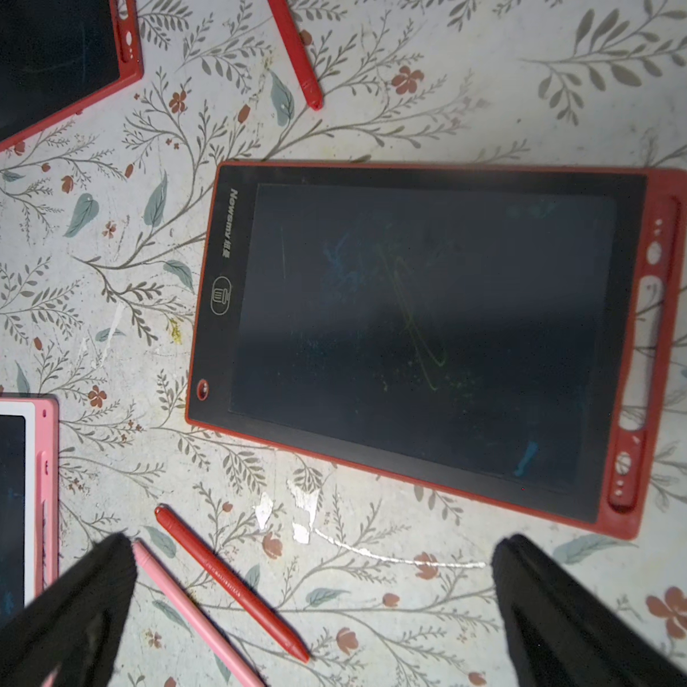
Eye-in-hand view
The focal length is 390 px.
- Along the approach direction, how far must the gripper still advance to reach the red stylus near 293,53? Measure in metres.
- Approximately 0.191 m
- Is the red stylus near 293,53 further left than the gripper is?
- Yes
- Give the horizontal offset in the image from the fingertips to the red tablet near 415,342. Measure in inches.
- 1.8 in to the right
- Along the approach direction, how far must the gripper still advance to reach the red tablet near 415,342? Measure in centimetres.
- Approximately 10.5 cm
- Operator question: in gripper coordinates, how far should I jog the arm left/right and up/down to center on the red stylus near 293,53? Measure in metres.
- 0.017 m to the left and 0.123 m up
